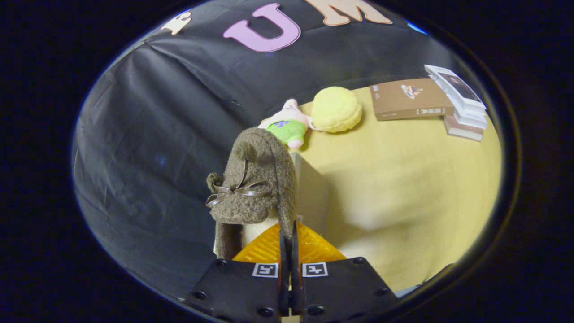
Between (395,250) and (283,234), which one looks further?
(395,250)

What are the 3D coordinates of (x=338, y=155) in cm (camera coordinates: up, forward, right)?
(3.7, 40.6, 13.8)

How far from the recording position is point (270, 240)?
0.350 ft

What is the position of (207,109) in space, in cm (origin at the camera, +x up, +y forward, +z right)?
(34.3, 61.7, -42.7)

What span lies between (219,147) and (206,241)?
605 millimetres

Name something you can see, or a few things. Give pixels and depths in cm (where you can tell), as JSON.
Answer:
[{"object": "yellow plush ball", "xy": [336, 109], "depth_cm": 35.3}, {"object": "brown book", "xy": [410, 99]}, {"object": "fuzzy brown shoe", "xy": [255, 179]}, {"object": "yellow table", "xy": [403, 188], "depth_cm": 26.6}]

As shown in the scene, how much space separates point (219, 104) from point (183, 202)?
605mm

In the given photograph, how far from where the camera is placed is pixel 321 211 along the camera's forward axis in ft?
1.025

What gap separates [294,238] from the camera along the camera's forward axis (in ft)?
0.352

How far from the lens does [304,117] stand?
46.8 cm

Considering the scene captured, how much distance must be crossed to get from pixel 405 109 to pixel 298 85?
0.506 metres

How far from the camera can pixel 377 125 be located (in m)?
0.363

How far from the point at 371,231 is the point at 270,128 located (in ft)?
1.453

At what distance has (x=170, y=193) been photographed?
0.516 metres

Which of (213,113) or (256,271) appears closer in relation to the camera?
(256,271)

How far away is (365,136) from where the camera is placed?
37.6cm

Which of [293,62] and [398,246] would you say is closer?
[398,246]

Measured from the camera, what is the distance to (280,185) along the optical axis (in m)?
0.134
